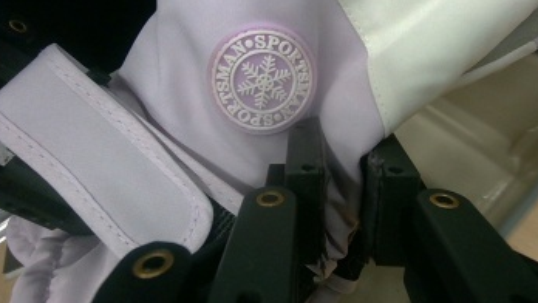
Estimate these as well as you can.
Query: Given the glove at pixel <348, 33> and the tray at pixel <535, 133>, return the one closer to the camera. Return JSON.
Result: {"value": "glove"}
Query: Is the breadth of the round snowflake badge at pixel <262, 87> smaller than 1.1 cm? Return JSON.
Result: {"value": false}
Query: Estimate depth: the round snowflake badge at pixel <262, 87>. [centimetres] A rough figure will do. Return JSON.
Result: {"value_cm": 9}
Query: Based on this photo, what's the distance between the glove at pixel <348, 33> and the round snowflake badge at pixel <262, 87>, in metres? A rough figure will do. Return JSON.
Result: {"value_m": 0.03}
